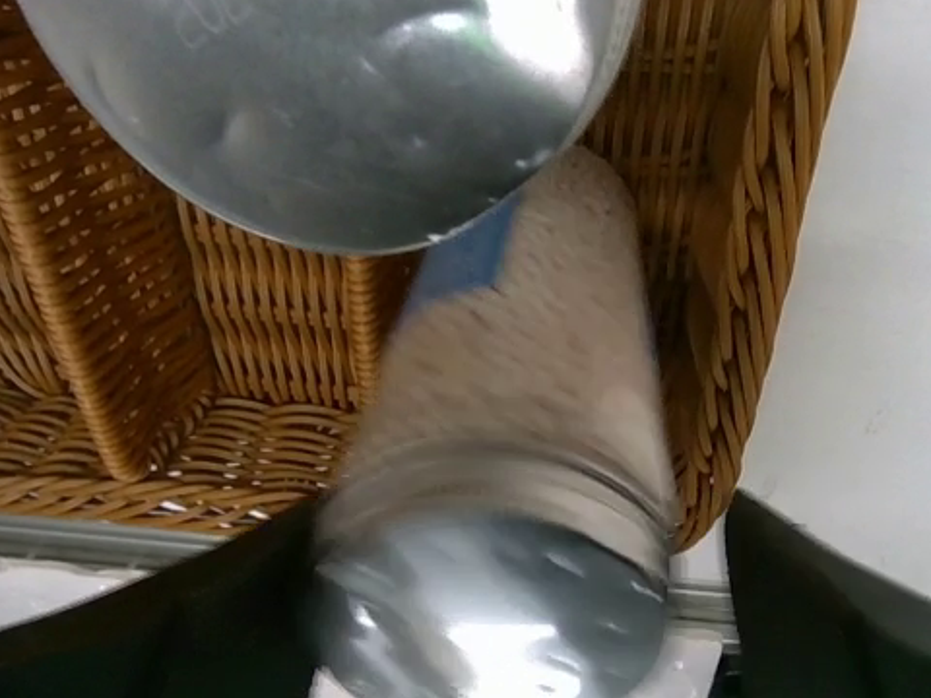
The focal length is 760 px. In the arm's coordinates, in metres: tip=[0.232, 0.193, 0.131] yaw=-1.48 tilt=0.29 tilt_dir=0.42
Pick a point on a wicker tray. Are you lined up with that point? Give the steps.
Wicker tray: pixel (160, 367)
Where the gripper would land: (534, 503)
Gap right in the image ≈ -0.137 m
Gap up in the image ≈ -0.032 m (measured in the arm's xy plane; from this camera angle, the point appears above the landing spot)
Image right, in the arm's axes = (cos(yaw), sin(yaw)) = (cos(-1.48), sin(-1.48)) = (0.091, -0.996)
Image up, in the arm's axes = (-sin(yaw), cos(yaw)) = (0.996, 0.091)
Move = gap right × image right + gap up × image up = -0.137 × (0.091, -0.996) + (-0.032) × (0.996, 0.091) = (-0.044, 0.134) m
Target = tip + move = (0.232, 0.193) + (-0.044, 0.134) = (0.188, 0.327) m
Distance to move = √((-0.044)² + 0.134²) = 0.141 m
Lined up (within 0.02 m)? 0.141 ≥ 0.02, so no
